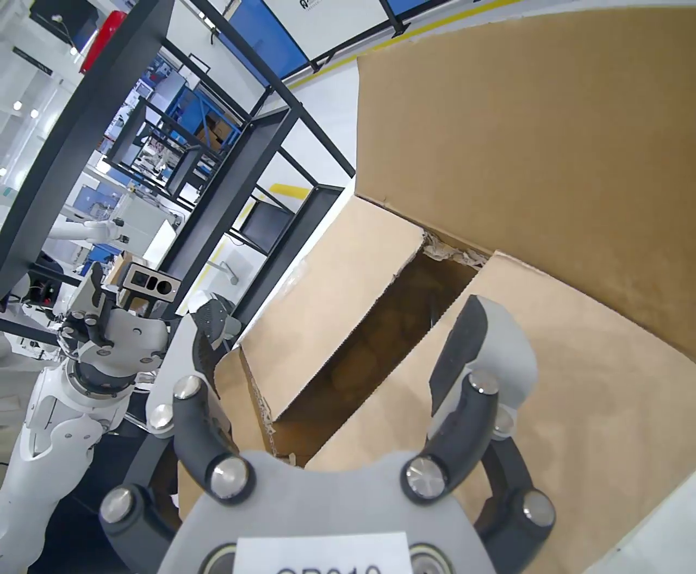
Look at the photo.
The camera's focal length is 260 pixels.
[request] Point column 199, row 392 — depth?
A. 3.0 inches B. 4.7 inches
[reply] A. 3.0 inches
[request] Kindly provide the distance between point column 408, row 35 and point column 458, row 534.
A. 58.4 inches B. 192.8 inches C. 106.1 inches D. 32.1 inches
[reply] C. 106.1 inches
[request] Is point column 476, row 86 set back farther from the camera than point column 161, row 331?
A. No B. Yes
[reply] A. No
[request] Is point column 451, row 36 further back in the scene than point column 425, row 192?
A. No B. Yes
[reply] A. No
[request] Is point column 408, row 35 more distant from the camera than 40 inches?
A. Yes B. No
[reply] A. Yes
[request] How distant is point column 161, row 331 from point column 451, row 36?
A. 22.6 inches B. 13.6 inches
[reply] B. 13.6 inches
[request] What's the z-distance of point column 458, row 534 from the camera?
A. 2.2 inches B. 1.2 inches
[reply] A. 2.2 inches
